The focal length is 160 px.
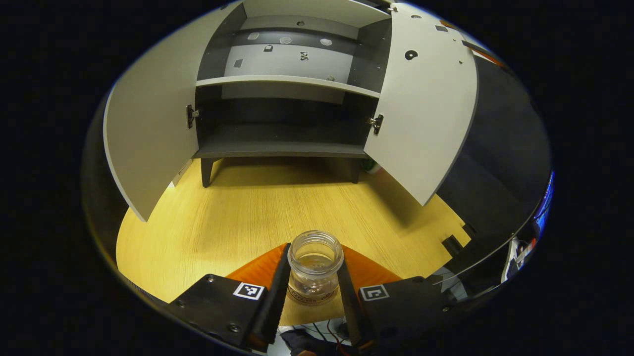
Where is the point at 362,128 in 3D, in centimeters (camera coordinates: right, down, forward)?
(12.7, -16.2, 39.7)

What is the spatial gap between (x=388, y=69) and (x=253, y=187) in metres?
0.481

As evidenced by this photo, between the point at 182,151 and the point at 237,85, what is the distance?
361mm

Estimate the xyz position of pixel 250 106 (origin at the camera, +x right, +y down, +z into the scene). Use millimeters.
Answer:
(-229, -295, 459)

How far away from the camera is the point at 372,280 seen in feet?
0.271

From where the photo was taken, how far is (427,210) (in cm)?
39.6

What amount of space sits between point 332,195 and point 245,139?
0.277 m

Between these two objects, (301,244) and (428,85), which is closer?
(301,244)

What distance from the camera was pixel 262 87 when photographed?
1.413 ft

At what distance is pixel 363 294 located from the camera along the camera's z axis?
6.2 centimetres

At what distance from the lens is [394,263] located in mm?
246

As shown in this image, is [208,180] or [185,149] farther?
[208,180]

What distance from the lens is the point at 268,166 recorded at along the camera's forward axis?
0.466 meters

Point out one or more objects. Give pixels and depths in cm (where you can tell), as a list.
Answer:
- cabinet (282, 81): 26.0 cm
- wooden table (237, 217): 29.9 cm
- round brown-rimmed coaster (308, 301)

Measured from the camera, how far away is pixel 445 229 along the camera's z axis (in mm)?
332

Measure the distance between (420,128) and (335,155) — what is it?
20.1 cm

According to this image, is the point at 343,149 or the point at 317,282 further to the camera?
the point at 343,149

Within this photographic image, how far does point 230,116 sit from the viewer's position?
45.7cm
